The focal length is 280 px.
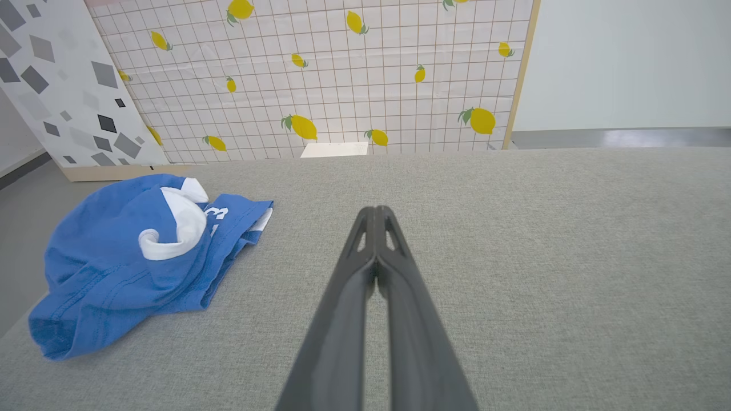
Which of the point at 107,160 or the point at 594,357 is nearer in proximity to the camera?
the point at 594,357

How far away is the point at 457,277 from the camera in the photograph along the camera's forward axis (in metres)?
0.24

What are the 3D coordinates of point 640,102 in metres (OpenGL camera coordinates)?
(1.010, 0.336, -0.964)

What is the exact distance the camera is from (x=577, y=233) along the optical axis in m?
0.27

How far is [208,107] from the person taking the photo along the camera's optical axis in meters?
0.93

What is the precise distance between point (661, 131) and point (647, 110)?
0.425 feet

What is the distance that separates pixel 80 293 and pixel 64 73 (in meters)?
1.15

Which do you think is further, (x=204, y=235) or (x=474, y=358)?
(x=204, y=235)

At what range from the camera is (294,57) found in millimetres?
816

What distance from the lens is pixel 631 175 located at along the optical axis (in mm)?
346

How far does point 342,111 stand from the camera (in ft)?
2.98

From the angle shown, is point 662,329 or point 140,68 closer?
point 662,329

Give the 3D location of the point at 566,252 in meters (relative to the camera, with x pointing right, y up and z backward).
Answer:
(0.189, -0.053, -0.253)

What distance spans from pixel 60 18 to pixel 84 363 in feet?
3.68

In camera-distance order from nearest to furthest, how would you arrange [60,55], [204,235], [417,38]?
[204,235] < [417,38] < [60,55]

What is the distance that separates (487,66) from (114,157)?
1431mm

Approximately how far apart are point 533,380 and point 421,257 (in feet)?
0.40

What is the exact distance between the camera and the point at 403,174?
386 mm

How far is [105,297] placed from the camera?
206mm

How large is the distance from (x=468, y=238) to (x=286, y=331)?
0.19 metres

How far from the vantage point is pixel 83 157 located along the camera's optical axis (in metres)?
1.13

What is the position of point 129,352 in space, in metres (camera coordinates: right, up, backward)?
(-0.192, -0.130, -0.219)

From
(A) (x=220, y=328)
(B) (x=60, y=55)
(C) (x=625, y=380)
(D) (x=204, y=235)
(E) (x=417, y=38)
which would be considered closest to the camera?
(C) (x=625, y=380)
